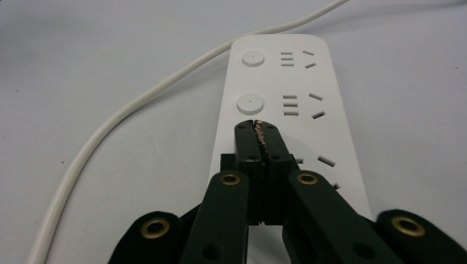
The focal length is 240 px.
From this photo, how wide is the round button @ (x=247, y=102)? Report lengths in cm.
1.4 centimeters

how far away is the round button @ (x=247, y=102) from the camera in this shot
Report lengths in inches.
5.2 inches

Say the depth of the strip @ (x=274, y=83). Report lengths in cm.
14.2 centimeters

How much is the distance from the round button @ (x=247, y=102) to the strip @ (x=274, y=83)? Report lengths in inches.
1.0 inches

